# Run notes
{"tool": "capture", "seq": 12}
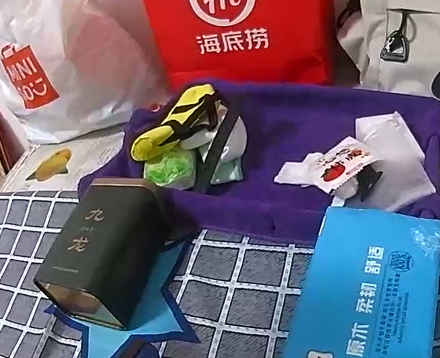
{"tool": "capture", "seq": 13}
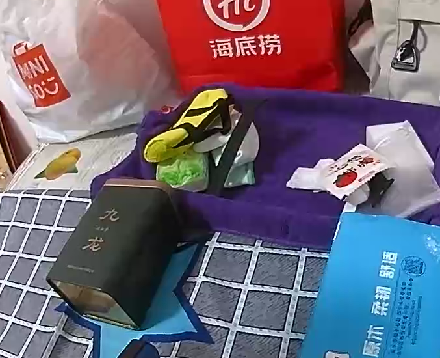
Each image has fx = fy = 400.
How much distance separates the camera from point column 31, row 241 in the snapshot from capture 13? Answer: 447mm.
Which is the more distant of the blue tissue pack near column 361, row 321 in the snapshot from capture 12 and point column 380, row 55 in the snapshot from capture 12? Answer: Point column 380, row 55 in the snapshot from capture 12.
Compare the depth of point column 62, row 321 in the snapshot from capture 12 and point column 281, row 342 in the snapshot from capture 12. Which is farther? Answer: Point column 62, row 321 in the snapshot from capture 12.
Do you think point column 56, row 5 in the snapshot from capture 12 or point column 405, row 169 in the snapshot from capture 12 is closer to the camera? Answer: Point column 405, row 169 in the snapshot from capture 12.
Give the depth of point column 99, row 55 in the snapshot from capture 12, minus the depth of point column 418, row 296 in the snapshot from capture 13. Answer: 292mm.
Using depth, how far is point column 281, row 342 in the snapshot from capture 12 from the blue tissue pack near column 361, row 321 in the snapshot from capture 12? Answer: 84mm.
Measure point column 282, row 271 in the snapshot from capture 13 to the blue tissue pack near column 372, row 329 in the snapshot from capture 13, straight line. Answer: 126mm.
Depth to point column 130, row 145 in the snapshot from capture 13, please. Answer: 554mm.
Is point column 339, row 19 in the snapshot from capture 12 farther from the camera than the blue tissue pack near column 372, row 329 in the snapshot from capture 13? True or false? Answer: True.
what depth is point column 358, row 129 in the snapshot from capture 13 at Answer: 446mm.
